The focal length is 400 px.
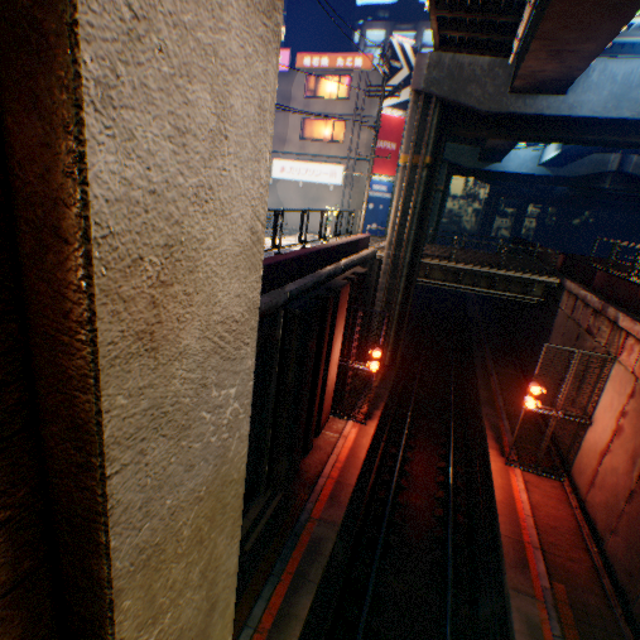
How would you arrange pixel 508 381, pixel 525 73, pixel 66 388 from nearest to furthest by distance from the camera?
pixel 66 388
pixel 525 73
pixel 508 381

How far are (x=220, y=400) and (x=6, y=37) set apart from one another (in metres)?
2.03

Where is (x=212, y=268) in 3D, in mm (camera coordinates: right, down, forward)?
(-610, -282, 2252)

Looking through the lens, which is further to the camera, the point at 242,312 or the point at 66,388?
the point at 242,312

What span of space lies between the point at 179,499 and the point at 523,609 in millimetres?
11082

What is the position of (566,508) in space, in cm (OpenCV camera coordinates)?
(817, 635, 1373)

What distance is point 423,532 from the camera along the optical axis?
13.3 metres

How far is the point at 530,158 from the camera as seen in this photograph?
41332mm

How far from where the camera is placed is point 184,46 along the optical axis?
171cm

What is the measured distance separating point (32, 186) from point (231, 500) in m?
2.67

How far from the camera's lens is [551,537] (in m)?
12.3

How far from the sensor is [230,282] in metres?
2.48

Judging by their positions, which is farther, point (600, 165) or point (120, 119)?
point (600, 165)

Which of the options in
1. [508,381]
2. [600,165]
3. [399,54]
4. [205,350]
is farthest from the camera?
[600,165]

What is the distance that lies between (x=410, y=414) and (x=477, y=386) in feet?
16.0

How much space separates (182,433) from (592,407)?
1611 centimetres

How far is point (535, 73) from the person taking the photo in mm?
15944

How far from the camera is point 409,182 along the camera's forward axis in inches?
827

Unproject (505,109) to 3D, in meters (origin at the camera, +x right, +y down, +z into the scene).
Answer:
(7.96, -9.06, 18.63)

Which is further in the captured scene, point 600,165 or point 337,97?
point 600,165

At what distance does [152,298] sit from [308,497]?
12.0 m

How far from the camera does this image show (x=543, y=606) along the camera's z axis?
9.92 m

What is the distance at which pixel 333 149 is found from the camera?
108ft
